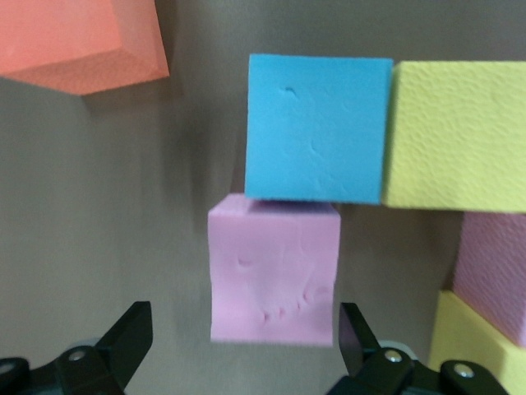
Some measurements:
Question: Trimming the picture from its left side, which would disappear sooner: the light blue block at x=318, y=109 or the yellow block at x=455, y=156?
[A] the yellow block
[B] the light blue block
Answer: [B] the light blue block

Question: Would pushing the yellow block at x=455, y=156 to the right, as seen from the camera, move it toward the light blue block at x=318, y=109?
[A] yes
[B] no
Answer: [B] no

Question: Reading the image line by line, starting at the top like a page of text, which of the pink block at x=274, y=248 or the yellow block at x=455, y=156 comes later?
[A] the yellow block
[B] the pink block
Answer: [B] the pink block

